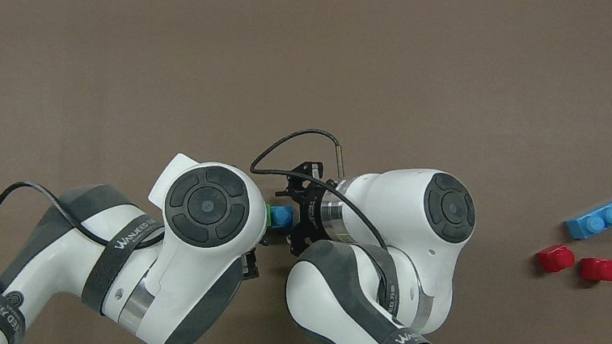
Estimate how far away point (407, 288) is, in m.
0.543
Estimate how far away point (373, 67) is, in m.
0.881
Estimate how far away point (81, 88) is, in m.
0.875
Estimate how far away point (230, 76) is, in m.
0.879
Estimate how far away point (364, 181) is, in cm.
62.3
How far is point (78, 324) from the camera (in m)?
0.835
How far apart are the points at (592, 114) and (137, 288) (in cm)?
74.9
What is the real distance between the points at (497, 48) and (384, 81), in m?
0.191
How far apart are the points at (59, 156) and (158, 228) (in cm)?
43.7
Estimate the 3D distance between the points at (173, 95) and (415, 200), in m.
0.494
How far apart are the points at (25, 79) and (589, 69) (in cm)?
89.5
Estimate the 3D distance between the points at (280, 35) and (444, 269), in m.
0.502
